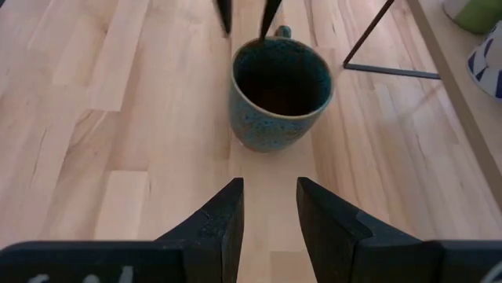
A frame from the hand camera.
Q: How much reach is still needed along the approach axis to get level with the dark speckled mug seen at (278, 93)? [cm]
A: Roughly 20.9 cm.
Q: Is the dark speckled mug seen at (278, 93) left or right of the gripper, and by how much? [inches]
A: It's 0.9 in right.
